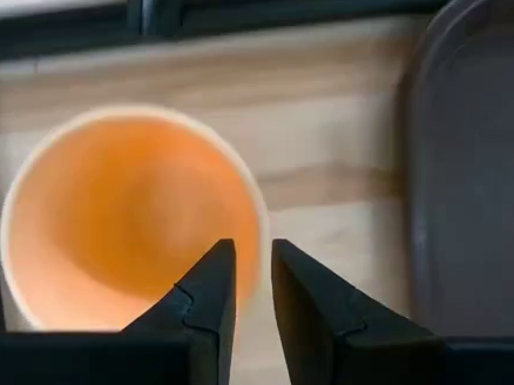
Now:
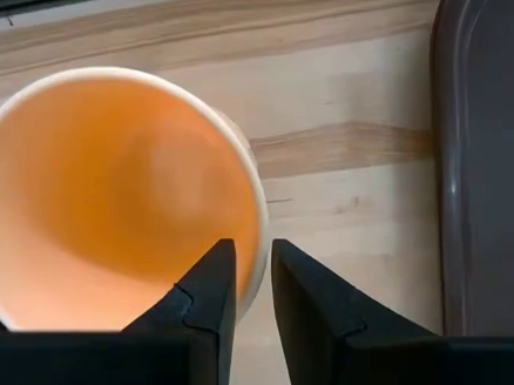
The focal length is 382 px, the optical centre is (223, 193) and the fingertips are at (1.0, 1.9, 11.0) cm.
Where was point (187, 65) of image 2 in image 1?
[196, 111]
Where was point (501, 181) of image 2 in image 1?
[459, 216]
